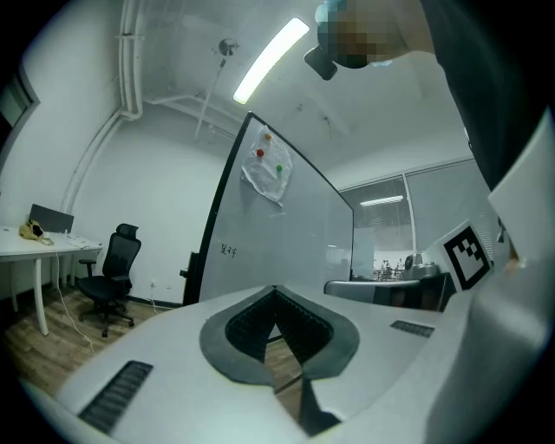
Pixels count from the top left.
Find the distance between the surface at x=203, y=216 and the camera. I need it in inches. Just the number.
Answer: 78.9
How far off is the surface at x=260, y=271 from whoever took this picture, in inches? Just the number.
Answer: 16.6
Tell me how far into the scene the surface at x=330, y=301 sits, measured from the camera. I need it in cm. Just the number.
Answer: 6.9
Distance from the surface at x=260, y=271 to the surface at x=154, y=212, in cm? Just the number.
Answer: 208.0
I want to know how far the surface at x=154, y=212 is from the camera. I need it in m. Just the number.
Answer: 1.523
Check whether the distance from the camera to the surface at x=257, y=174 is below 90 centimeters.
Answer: Yes.
